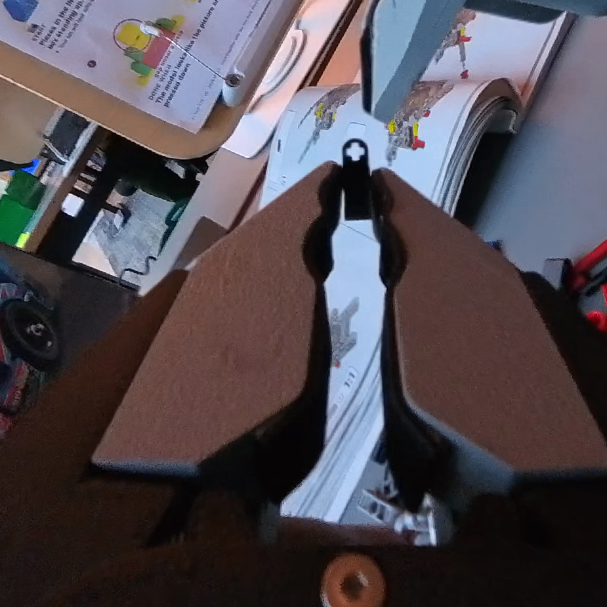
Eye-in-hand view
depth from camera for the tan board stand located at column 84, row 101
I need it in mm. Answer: ~430 millimetres
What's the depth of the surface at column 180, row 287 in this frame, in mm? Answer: ~94 millimetres
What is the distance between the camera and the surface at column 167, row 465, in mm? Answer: ~70 millimetres
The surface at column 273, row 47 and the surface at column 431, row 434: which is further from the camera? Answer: The surface at column 273, row 47
